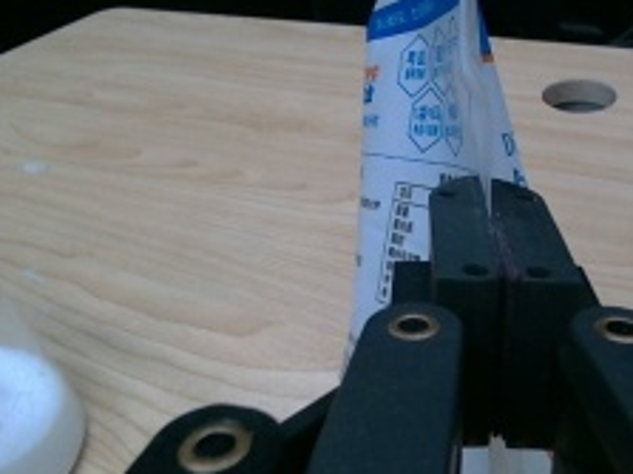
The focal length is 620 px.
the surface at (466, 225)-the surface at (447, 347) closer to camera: the surface at (447, 347)
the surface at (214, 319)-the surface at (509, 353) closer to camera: the surface at (509, 353)
